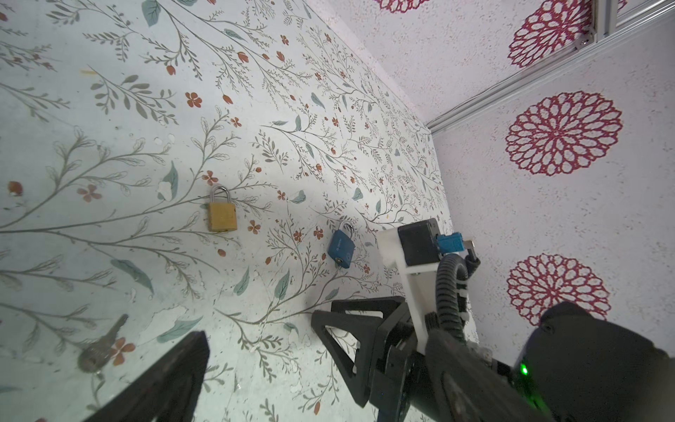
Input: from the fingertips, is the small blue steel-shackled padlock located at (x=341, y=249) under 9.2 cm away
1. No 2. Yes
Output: 1
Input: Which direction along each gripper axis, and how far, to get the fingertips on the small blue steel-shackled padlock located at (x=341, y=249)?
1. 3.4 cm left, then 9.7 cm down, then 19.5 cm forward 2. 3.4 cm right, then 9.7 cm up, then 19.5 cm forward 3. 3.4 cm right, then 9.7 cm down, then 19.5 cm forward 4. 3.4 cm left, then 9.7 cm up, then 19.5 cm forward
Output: 3
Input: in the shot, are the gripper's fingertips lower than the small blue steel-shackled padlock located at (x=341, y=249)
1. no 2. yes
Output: 2
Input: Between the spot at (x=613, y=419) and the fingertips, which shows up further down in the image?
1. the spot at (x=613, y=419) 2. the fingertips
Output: 1
